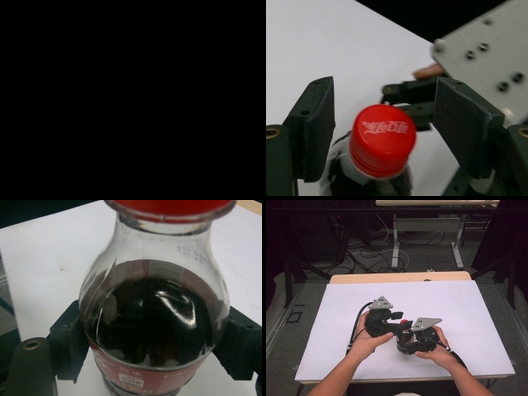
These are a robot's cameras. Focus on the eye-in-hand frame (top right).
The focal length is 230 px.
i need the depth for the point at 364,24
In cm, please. 50.1 cm.
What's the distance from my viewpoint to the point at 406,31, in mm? 532 mm.
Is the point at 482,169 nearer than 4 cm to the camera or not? No.
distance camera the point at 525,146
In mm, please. 69 mm.
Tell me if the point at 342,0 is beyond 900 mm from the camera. No.
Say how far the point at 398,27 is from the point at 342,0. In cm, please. 15.3 cm.
